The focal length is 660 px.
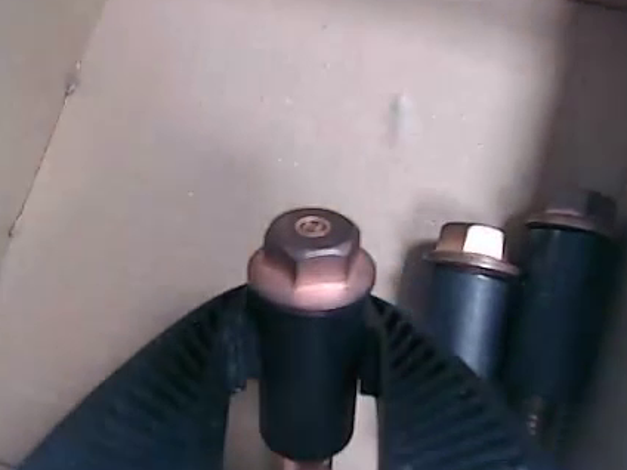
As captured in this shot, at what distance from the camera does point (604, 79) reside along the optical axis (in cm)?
16.3

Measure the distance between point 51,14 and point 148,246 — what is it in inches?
2.45

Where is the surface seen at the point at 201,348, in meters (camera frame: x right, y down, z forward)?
(-0.019, 0.019, 0.114)

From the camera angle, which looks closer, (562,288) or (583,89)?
(562,288)

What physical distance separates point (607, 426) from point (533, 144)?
0.068m

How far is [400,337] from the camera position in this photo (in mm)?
119

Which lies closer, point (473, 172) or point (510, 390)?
point (510, 390)

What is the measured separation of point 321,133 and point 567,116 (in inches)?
2.41

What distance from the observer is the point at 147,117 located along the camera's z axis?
0.579ft

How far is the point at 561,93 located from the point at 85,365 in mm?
135

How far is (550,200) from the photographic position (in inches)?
6.26

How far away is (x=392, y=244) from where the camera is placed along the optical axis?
0.162 metres

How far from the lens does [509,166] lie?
0.531 feet

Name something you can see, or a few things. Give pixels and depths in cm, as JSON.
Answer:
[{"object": "cardboard box", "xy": [213, 80], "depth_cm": 17.6}, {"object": "copper bolt", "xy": [312, 257], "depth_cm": 11.2}]

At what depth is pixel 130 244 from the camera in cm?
17.0

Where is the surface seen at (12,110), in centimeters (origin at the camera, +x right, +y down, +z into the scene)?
(-7.2, -3.0, 16.2)

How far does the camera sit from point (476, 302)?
14.0 cm
